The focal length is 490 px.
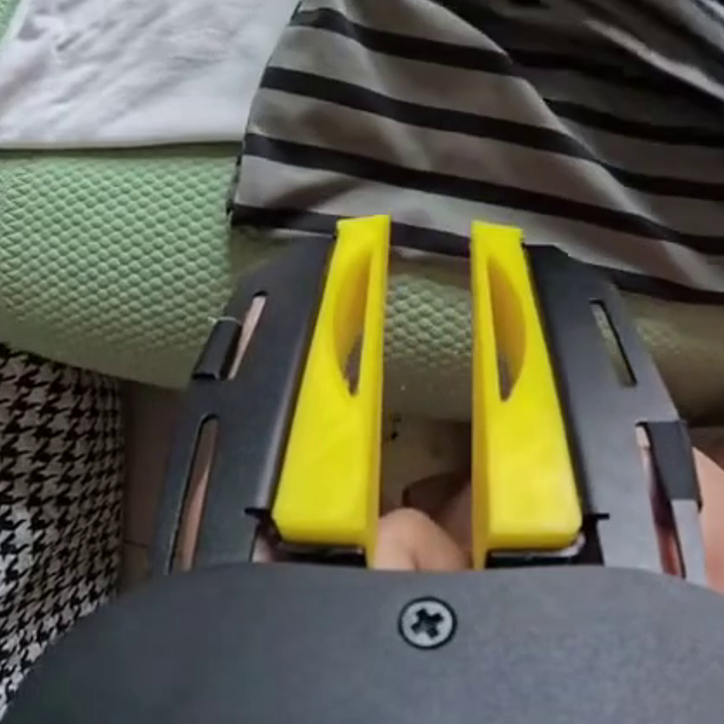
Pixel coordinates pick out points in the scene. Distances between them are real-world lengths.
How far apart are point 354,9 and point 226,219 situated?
143 mm

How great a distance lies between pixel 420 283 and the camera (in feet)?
0.844

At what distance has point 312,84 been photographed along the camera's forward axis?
237 mm

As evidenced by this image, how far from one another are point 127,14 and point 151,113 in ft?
0.304

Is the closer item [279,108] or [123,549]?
[279,108]

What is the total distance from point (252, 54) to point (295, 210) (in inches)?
4.63

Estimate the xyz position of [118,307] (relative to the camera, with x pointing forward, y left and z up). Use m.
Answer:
(0.286, 0.152, 0.028)

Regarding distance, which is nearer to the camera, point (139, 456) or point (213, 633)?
point (213, 633)

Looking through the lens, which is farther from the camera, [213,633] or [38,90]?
[38,90]

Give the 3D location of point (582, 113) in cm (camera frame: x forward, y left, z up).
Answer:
(24.1, -12.9, 14.4)

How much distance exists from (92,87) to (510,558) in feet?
1.172

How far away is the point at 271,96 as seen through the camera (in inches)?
9.50

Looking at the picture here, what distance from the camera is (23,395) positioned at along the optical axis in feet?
1.510

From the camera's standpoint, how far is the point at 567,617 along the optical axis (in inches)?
2.06

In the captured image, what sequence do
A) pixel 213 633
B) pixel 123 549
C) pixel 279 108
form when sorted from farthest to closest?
pixel 123 549, pixel 279 108, pixel 213 633

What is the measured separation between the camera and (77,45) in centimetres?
27.0

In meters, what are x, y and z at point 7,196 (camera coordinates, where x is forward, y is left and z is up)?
(0.270, 0.243, 0.095)

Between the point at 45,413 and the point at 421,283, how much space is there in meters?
0.464

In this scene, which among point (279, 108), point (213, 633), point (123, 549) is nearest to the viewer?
point (213, 633)

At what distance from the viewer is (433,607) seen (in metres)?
0.056

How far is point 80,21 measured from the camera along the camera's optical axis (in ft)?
0.881

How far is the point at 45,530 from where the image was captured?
48.9 cm

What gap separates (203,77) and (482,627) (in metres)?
0.323
